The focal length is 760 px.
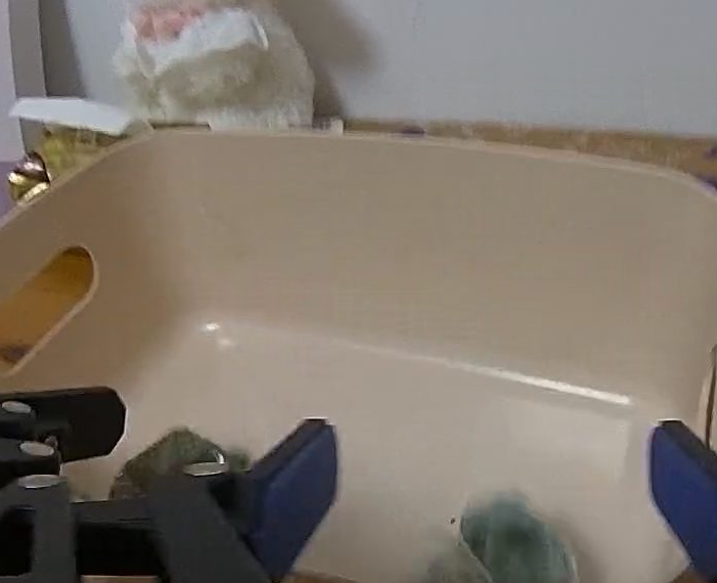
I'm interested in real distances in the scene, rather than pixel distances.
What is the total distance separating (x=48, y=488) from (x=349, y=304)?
301 millimetres

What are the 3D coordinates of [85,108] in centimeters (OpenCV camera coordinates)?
(-18.9, -11.9, 48.5)

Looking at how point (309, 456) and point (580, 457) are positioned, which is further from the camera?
point (580, 457)

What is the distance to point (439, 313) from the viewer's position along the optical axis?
0.369 m

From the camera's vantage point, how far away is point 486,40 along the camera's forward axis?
0.573 meters

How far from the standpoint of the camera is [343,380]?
381mm

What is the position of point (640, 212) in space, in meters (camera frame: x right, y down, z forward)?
(0.113, -0.032, 0.292)

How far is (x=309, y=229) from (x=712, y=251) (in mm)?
192

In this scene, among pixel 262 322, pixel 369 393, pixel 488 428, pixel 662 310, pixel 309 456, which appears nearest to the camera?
pixel 309 456

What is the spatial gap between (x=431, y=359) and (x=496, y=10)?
314 millimetres

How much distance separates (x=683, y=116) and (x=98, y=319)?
451 mm

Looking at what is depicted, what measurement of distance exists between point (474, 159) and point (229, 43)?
0.268 metres

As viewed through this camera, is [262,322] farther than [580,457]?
Yes

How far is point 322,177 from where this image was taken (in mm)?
355

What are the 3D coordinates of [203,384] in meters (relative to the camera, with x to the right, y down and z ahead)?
(-0.083, 0.048, 0.396)

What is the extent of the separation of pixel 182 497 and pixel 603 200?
24.8 cm

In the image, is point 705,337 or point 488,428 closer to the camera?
point 705,337

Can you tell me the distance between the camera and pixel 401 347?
0.387m

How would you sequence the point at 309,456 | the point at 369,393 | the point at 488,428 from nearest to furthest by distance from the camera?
the point at 309,456 < the point at 488,428 < the point at 369,393

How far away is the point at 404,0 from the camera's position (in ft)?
1.894

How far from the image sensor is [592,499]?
29.9cm

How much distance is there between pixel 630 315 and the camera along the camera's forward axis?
32.1 centimetres

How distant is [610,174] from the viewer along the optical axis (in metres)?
0.291
